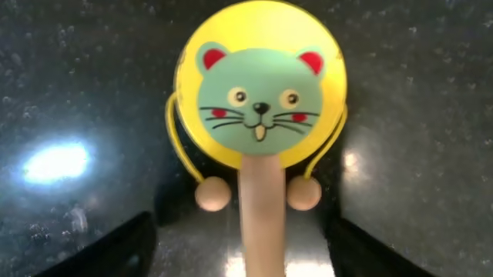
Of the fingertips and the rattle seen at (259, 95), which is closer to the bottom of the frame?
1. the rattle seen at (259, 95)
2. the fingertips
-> 2.
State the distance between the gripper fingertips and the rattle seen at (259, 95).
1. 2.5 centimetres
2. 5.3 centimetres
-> 2.
